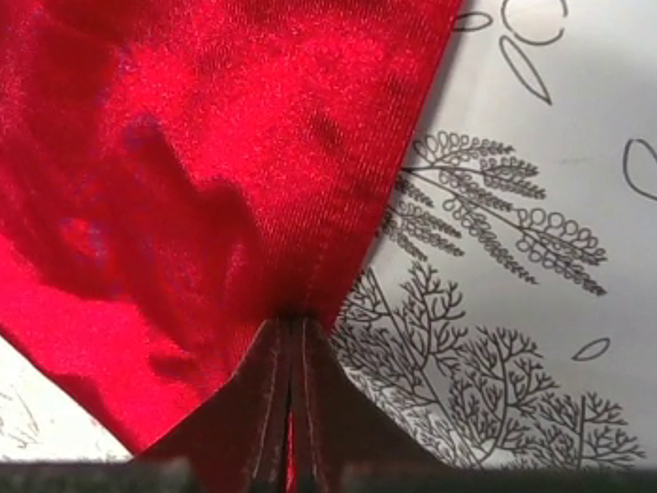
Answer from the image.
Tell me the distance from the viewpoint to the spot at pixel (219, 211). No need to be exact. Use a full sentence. The spot at pixel (219, 211) has a depth from the camera of 14 cm.
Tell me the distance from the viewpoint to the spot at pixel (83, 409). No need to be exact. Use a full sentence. The spot at pixel (83, 409) has a depth from the camera of 25 cm.
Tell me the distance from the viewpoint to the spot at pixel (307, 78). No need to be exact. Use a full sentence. The spot at pixel (307, 78) has a depth from the camera of 11 cm.
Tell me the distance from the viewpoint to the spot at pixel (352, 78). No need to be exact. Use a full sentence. The spot at pixel (352, 78) has a depth from the camera of 11 cm.
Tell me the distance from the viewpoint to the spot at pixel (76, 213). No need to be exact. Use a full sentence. The spot at pixel (76, 213) has a depth from the camera of 18 cm.
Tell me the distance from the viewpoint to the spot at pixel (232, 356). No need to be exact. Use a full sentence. The spot at pixel (232, 356) has a depth from the camera of 17 cm.
